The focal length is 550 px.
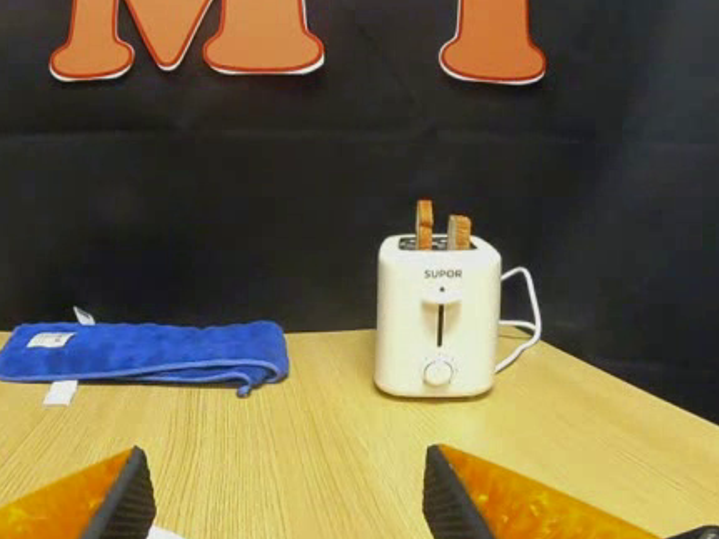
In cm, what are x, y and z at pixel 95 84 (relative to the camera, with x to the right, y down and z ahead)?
(-36.2, -29.3, 64.1)

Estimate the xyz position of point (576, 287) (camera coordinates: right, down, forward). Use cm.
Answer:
(36.9, 4.0, 85.6)

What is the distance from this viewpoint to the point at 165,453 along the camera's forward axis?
41.6cm

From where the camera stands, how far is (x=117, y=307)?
72.2 cm

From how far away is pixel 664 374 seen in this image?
753 mm

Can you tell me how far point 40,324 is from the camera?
64.4 cm

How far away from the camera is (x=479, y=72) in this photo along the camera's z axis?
73.9 cm

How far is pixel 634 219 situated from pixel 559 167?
6.30 inches

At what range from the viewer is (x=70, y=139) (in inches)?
25.61

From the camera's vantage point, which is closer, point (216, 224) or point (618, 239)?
point (216, 224)

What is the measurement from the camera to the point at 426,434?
47.7 cm

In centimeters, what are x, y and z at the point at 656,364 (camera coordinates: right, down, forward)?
(48.9, 18.2, 76.4)

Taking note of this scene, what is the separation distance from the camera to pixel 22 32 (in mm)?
595

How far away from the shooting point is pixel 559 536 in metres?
0.10

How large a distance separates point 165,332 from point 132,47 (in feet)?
1.49

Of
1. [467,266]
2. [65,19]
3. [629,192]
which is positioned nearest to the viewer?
[467,266]

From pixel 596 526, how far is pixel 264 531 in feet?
0.92

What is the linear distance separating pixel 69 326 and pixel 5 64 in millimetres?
449

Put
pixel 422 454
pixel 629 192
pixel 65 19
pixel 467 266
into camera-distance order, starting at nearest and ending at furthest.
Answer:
pixel 422 454
pixel 467 266
pixel 65 19
pixel 629 192

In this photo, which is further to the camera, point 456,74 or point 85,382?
point 456,74

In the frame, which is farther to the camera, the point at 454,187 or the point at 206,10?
the point at 454,187

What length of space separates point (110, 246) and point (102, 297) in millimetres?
90

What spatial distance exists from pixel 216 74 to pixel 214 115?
0.07 meters
